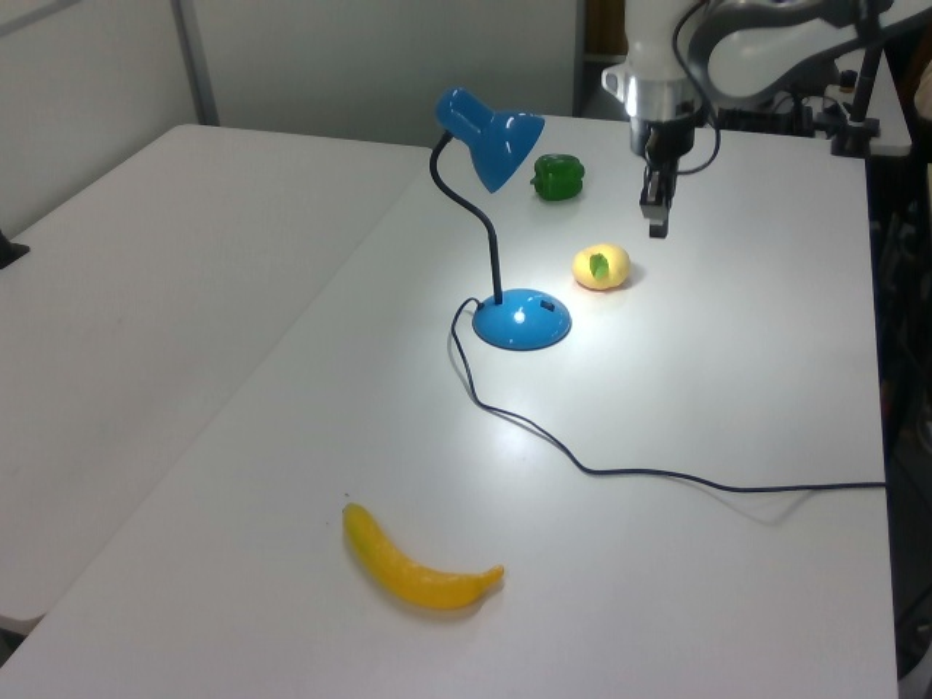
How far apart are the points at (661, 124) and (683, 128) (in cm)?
3.4
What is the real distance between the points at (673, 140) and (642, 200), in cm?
7.6
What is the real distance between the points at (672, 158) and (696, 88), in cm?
8.4
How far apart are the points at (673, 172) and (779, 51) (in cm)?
24.3
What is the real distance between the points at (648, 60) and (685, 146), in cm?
11.8
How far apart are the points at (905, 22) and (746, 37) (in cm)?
13.9
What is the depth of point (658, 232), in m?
1.12
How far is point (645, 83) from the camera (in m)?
0.97
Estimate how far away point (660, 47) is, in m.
0.94
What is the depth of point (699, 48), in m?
0.86
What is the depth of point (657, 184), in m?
1.05
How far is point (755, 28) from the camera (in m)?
0.83
